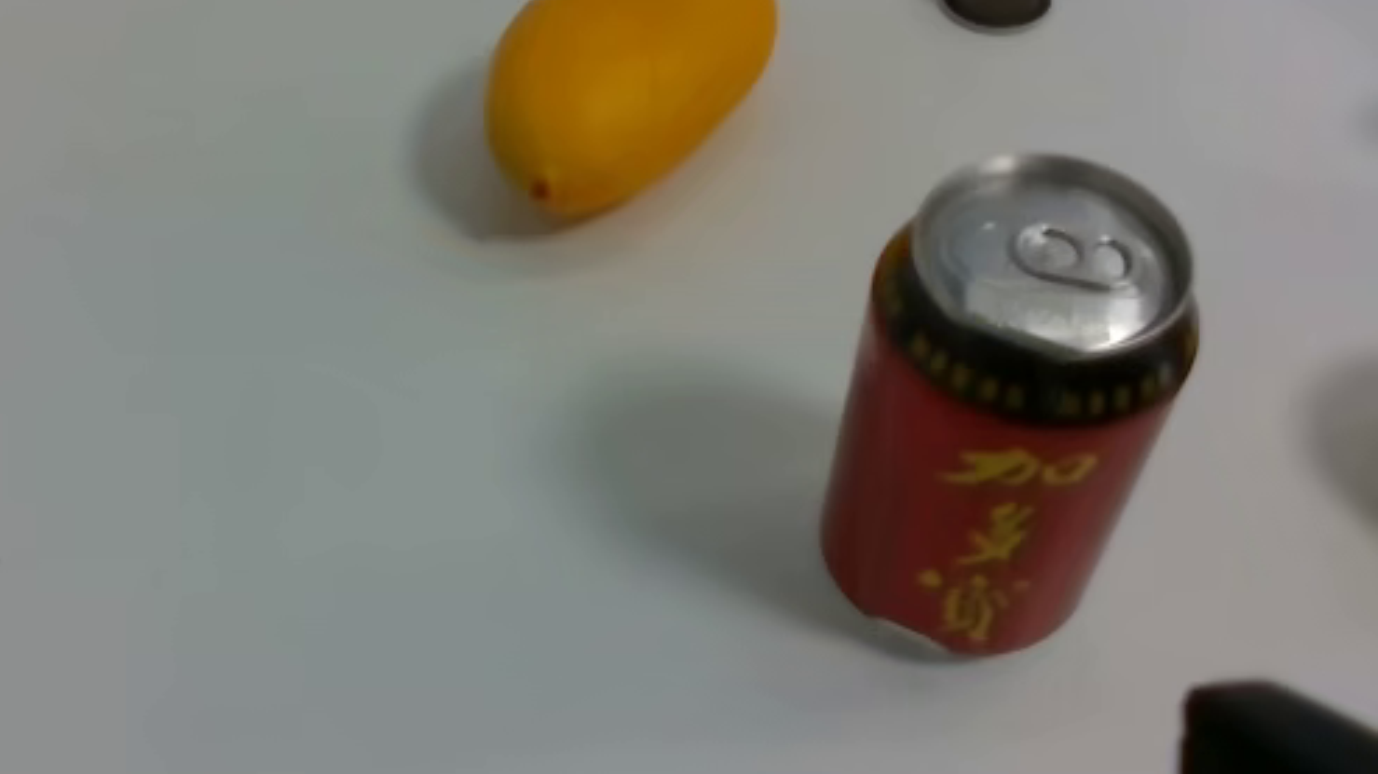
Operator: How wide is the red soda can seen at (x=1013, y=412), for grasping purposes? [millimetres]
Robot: Around 64 millimetres
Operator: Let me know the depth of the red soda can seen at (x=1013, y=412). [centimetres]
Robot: Around 33.5 centimetres
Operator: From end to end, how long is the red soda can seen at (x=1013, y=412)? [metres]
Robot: Around 0.119 metres
